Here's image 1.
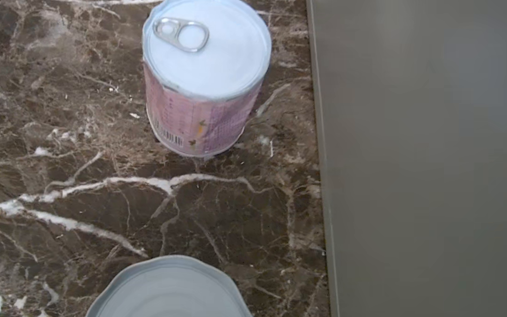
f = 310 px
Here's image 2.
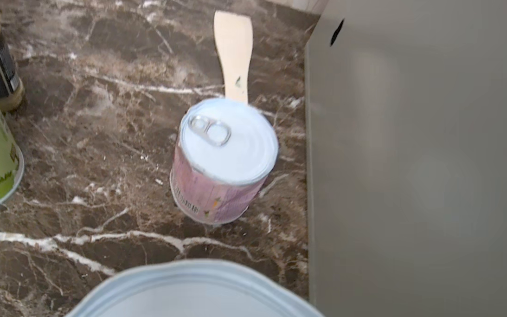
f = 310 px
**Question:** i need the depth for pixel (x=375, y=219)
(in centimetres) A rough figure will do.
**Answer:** approximately 21 cm

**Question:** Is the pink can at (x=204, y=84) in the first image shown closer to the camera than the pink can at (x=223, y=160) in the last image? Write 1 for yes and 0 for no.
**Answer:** 1

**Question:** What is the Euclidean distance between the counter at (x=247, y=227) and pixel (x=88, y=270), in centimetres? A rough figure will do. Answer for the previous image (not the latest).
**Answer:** approximately 11 cm

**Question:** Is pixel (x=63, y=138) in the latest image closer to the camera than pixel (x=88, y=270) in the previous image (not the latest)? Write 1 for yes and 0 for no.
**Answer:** 0

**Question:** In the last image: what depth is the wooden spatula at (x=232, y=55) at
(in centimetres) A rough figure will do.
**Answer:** approximately 39 cm

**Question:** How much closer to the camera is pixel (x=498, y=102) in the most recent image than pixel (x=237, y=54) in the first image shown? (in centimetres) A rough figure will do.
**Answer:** 3 cm

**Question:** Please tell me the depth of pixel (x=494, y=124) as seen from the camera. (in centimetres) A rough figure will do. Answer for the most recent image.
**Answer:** approximately 16 cm

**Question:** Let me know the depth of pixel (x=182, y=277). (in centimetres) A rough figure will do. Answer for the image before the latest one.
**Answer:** approximately 12 cm

